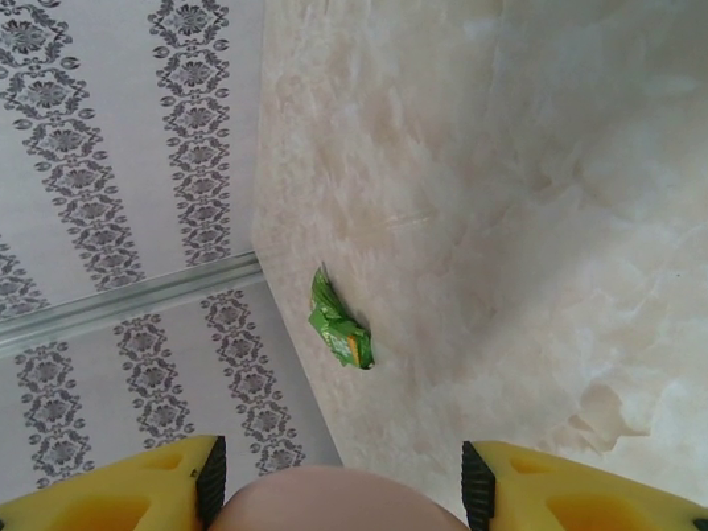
**Question:** How far back from the lens is pixel <387, 362>?
**Answer:** 45 cm.

**Question:** How far back from the lens is pixel <395, 386>?
**Answer:** 45 cm.

**Question:** How far back from the lens is pixel <278, 387>?
**Answer:** 79 cm.

**Question:** How far back from the lens is pixel <672, 344>?
**Answer:** 19 cm.

**Question:** How far back from the lens is pixel <258, 223>?
**Answer:** 75 cm.

**Question:** How far back from the lens is pixel <200, 295>?
**Answer:** 83 cm.

**Question:** Please estimate how far pixel <579, 344> lies from pixel <387, 362>.
**Answer:** 23 cm.

